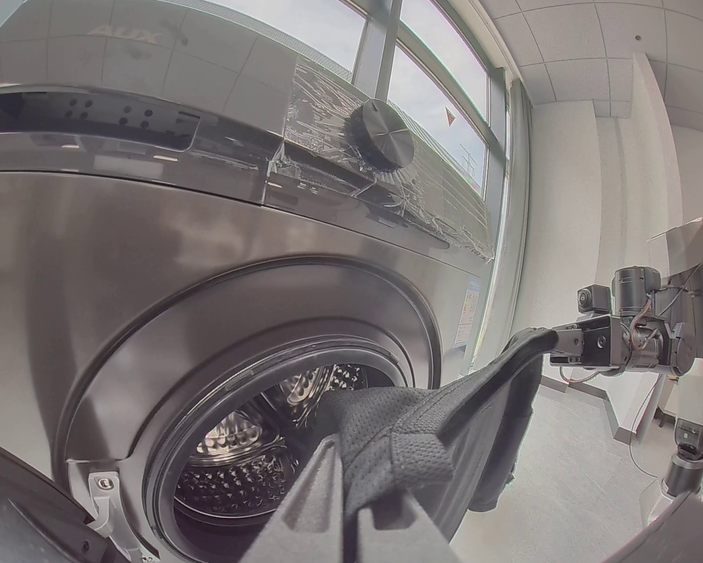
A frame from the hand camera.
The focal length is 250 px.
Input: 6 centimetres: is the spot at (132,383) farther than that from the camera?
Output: yes
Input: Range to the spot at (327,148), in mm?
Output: 153 millimetres
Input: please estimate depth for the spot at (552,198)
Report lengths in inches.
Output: 72.0 inches
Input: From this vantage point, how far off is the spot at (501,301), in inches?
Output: 76.4 inches
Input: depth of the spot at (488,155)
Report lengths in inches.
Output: 71.4 inches
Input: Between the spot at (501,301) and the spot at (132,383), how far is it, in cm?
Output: 233.1 centimetres
